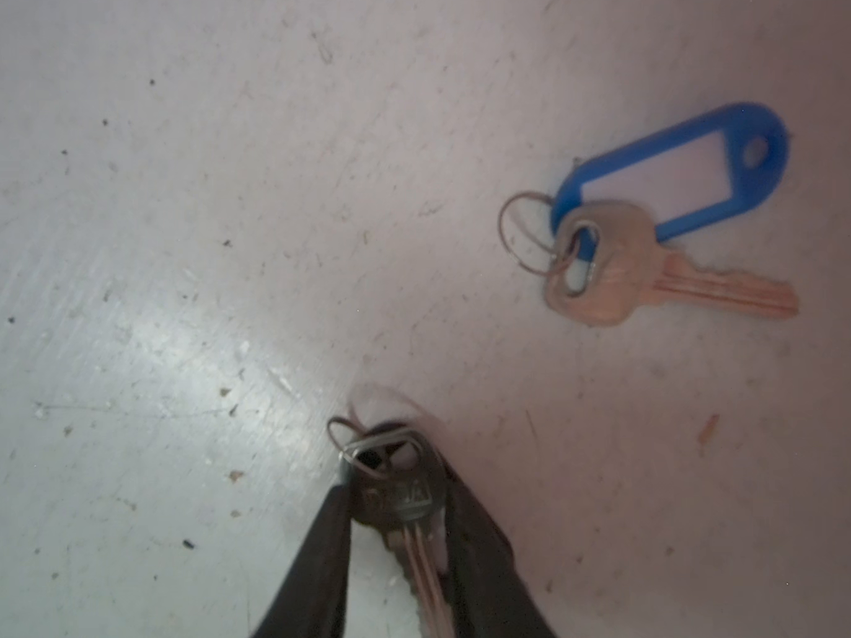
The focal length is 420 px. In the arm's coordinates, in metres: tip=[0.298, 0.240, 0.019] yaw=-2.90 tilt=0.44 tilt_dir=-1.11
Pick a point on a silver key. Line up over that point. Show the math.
Silver key: at (397, 504)
Going straight down, the gripper lands at: (389, 495)
Offset right in the image ≈ 0.003 m
Offset up in the image ≈ -0.002 m
Image right, in the arm's axes = (cos(yaw), sin(yaw)) = (cos(-2.90), sin(-2.90)) = (-0.971, -0.239)
Image up, in the arm's axes = (-sin(yaw), cos(yaw)) = (0.239, -0.971)
Move = offset right · image right + offset up · image up = 0.003 · (-0.971, -0.239) + (-0.002) · (0.239, -0.971) = (-0.003, 0.001) m
Goal = tip + move = (0.298, 0.240) + (-0.003, 0.001) = (0.295, 0.241) m
Length of the move = √((-0.003)² + 0.001²) = 0.003 m
Lined up already (within 0.02 m)? 0.003 < 0.02, so yes
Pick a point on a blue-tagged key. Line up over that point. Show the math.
Blue-tagged key: at (703, 171)
Going straight down, the gripper lands at: (389, 495)
Offset right in the image ≈ 0.069 m
Offset up in the image ≈ 0.071 m
Image right, in the arm's axes = (cos(yaw), sin(yaw)) = (cos(-2.90), sin(-2.90)) = (-0.971, -0.239)
Image up, in the arm's axes = (-sin(yaw), cos(yaw)) = (0.239, -0.971)
Move = offset right · image right + offset up · image up = 0.069 · (-0.971, -0.239) + 0.071 · (0.239, -0.971) = (-0.050, -0.085) m
Goal = tip + move = (0.298, 0.240) + (-0.050, -0.085) = (0.248, 0.155) m
Length of the move = √((-0.050)² + (-0.085)²) = 0.099 m
Lined up already (within 0.02 m)? 0.099 ≥ 0.02, so no
